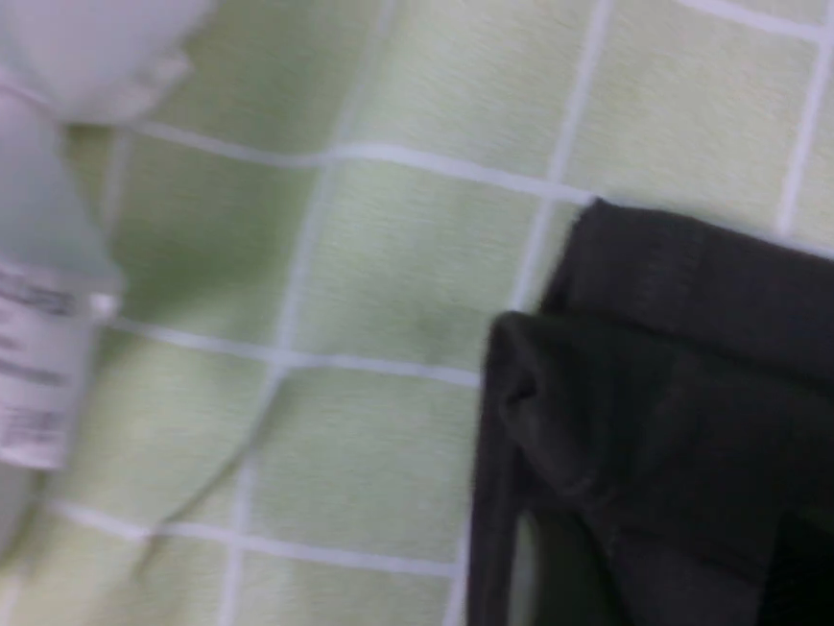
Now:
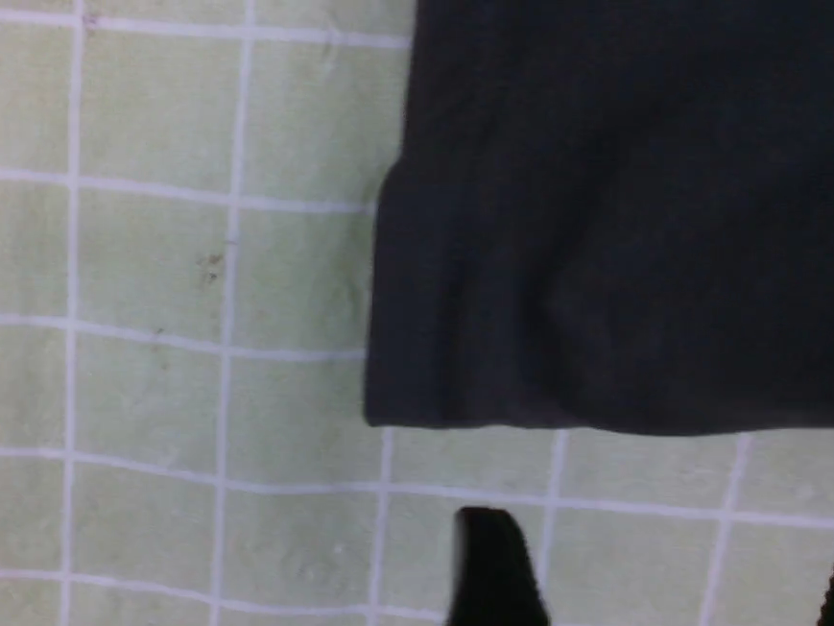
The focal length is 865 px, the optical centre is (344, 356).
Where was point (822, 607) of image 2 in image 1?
on the gripper
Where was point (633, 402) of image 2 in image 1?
out of view
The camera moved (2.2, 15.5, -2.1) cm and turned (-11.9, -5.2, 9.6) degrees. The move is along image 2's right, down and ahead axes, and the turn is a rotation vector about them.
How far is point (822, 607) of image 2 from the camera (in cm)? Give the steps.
Same point in image 1: it moves with the camera, so can't triangulate
Estimated depth ≈ 11.2 cm
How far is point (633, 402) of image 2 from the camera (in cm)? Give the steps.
Same point in image 1: out of view, so can't triangulate
Estimated depth ≈ 23.3 cm
